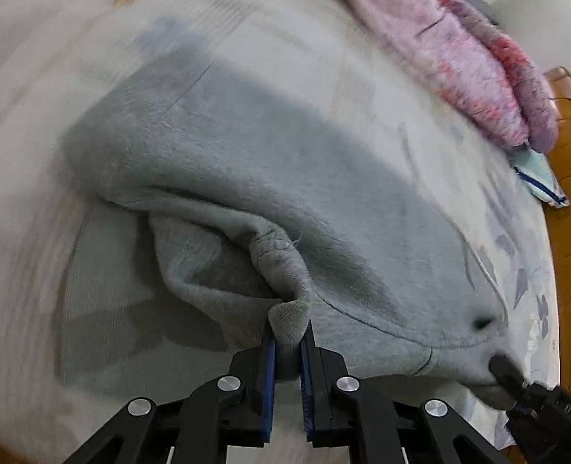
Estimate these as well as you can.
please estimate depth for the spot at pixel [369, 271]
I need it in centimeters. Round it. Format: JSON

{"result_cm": 19}

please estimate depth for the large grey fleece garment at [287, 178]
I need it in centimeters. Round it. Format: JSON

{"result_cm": 21}

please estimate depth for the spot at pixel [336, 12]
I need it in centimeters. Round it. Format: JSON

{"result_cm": 46}

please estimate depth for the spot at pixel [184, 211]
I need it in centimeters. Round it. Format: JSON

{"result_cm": 16}

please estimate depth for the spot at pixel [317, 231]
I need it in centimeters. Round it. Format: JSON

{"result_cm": 19}

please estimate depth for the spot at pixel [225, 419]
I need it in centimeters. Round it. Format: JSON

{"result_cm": 6}

